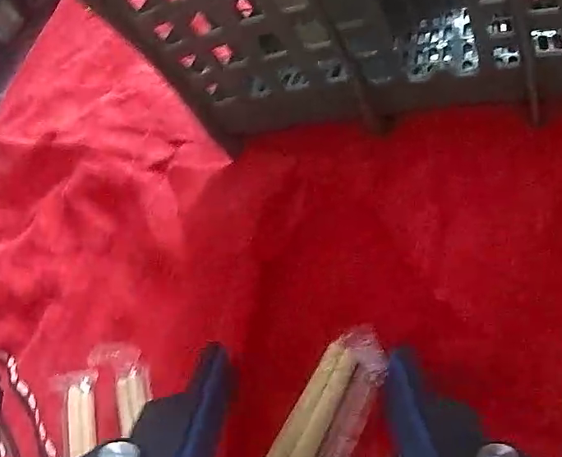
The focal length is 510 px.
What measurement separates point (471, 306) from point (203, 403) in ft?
0.214

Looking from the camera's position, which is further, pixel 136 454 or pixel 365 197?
pixel 365 197

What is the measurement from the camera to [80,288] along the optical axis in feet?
0.617

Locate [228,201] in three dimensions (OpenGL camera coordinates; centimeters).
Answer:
(-1.7, 0.9, -16.8)

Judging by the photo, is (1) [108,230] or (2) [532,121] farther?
(1) [108,230]

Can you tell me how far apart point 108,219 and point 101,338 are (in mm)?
50

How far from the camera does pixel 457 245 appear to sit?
12.2cm

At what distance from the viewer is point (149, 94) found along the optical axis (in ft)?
0.735

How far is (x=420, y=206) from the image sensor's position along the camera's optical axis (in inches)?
5.22

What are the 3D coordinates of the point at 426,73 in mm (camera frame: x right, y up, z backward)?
(42, 45, -137)

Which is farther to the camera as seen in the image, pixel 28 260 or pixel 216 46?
pixel 28 260

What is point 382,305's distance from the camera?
0.124 metres

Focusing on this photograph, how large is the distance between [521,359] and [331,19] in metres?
0.098

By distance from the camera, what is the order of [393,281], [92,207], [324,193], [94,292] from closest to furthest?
[393,281] < [324,193] < [94,292] < [92,207]

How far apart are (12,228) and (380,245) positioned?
0.671 ft

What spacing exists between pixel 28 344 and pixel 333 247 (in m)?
0.138

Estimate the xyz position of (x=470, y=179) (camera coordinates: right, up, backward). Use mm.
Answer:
(51, 13, -130)

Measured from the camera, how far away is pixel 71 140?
23.6 cm

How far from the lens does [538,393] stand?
3.78 inches

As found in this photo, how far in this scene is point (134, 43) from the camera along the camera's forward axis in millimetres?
148

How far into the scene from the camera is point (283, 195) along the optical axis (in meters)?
0.157

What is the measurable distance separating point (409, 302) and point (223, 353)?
4.7 cm

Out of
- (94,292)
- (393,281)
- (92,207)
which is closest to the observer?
(393,281)
